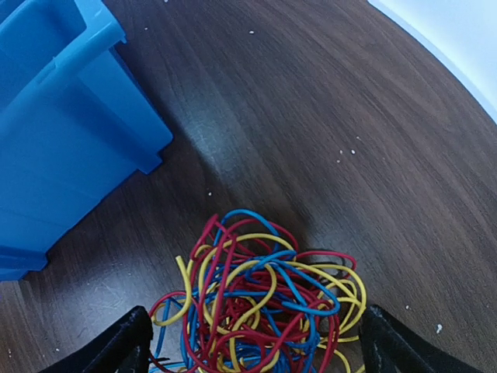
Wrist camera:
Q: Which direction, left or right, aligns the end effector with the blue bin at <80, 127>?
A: Measured against the claw, the blue bin at <80, 127> lies left.
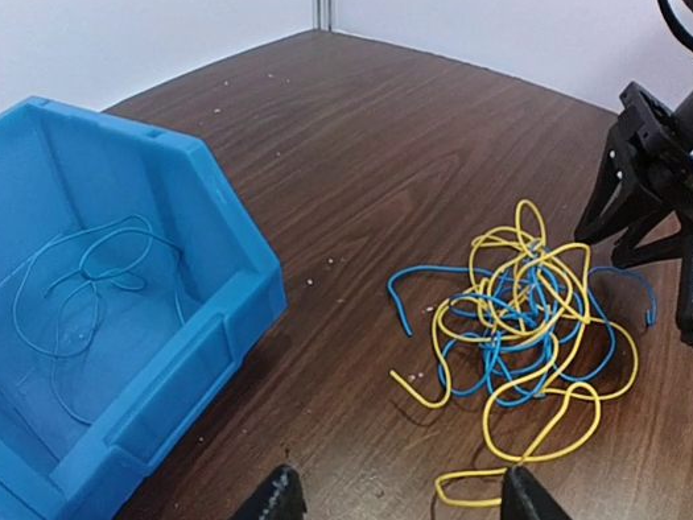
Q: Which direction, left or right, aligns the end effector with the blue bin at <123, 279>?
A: Measured against the claw, the blue bin at <123, 279> lies left.
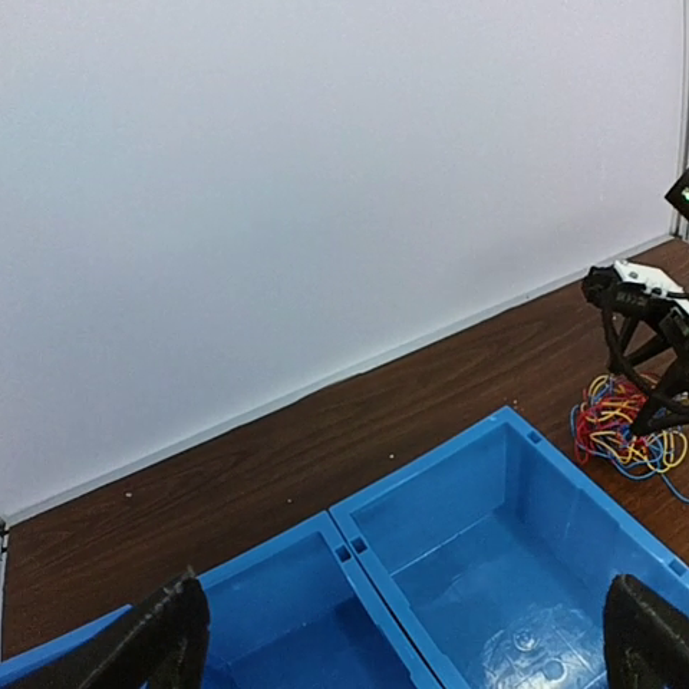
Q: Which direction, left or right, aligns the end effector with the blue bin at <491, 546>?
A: Measured against the claw, the blue bin at <491, 546> lies right.
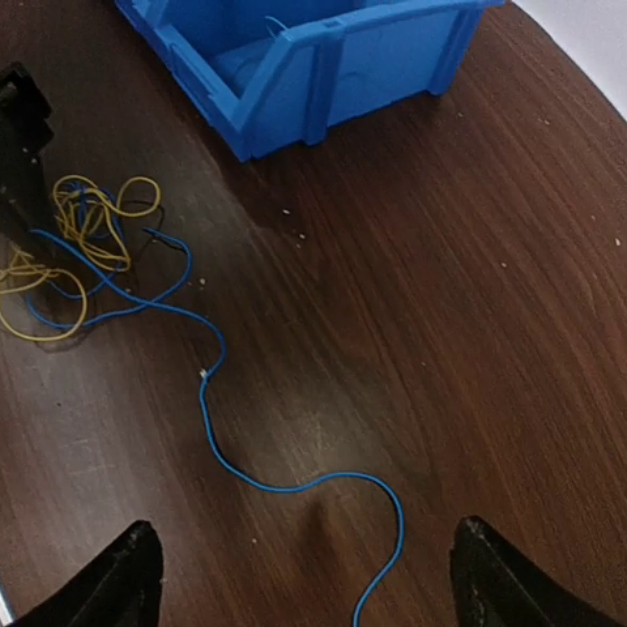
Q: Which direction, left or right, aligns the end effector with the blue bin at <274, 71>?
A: Measured against the claw, the blue bin at <274, 71> lies left.
